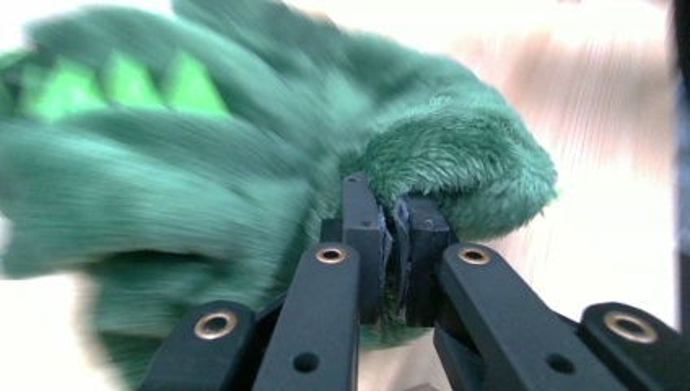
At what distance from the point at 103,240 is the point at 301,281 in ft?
0.194

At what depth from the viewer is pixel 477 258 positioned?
74mm

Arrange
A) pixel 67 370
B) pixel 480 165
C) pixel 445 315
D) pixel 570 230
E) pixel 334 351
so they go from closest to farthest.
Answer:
pixel 334 351, pixel 445 315, pixel 480 165, pixel 67 370, pixel 570 230

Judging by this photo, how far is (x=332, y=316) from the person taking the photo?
0.185 feet

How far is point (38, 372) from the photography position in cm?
12.7

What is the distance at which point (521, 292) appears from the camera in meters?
0.061

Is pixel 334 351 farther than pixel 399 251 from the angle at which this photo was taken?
No

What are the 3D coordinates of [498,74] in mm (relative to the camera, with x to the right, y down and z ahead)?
(109, -86, 250)

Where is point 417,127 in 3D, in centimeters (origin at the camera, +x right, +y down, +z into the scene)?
(2.2, -2.1, 10.7)

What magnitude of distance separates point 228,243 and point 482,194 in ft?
0.237

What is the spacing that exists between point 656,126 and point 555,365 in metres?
0.245

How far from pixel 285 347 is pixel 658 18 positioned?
1.350 feet

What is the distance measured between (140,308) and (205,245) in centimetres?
2.5

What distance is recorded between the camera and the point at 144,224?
0.090 meters

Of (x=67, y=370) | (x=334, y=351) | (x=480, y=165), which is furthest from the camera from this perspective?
(x=67, y=370)

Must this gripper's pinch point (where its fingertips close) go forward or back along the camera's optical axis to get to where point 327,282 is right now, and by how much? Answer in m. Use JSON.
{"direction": "back", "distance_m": 0.049}

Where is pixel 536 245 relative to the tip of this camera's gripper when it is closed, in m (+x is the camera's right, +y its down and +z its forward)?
(0.078, 0.015, 0.048)

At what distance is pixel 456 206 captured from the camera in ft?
0.326

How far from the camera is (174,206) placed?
0.307 feet

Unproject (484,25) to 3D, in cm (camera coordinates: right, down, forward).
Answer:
(11.7, -14.4, 29.6)

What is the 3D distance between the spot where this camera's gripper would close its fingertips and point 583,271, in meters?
0.107

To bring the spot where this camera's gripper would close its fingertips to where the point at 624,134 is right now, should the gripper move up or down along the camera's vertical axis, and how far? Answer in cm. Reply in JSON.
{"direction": "up", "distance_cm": 4.5}

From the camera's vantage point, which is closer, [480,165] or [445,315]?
[445,315]

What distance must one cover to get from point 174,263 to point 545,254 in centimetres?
15.2

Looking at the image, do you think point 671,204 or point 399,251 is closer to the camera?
point 399,251

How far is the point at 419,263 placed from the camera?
0.080m

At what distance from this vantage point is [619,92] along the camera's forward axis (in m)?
0.238
